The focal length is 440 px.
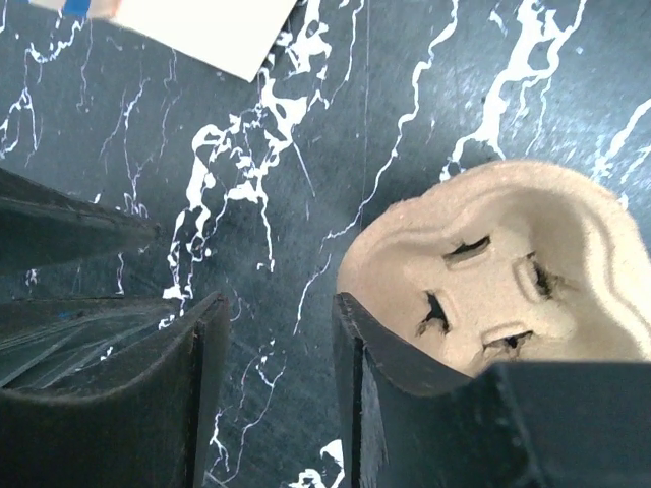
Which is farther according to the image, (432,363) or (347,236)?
(347,236)

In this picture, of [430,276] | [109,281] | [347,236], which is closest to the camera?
[430,276]

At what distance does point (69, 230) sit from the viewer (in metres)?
0.17

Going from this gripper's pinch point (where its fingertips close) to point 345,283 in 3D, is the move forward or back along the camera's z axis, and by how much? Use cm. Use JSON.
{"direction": "forward", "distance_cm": 2.9}

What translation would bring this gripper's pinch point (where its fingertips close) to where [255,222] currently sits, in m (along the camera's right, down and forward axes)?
(-0.024, -0.032, 0.104)

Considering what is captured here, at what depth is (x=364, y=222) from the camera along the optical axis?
23.2cm

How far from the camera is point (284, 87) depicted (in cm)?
23.3

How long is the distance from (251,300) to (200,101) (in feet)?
0.39

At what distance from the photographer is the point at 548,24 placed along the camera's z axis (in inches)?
7.57

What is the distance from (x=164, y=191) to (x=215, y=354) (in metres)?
0.17

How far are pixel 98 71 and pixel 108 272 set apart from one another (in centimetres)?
13.1

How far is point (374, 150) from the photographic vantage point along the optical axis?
22.4 cm

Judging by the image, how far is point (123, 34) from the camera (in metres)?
0.26

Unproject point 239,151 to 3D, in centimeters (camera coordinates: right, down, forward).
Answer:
(-4.9, -5.2, 24.7)

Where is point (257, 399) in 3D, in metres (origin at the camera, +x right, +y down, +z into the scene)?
(-0.043, 0.097, 0.273)

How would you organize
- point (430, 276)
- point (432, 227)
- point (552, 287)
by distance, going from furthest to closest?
point (430, 276)
point (552, 287)
point (432, 227)

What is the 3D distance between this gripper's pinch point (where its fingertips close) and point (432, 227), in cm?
6.3

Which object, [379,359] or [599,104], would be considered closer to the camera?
[379,359]

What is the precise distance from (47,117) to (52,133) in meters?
0.01

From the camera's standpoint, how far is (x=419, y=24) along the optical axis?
8.18 inches

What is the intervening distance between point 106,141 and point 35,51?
0.08 meters

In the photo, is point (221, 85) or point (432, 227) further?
point (221, 85)

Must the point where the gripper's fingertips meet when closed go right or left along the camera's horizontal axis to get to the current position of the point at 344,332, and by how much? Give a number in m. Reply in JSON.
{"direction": "right", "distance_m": 0.021}

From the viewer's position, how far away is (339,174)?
23.2 cm

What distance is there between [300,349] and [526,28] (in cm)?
19.5

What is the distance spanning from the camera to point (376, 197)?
0.23m

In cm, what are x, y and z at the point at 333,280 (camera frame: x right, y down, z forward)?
(0.4, 2.0, 24.3)
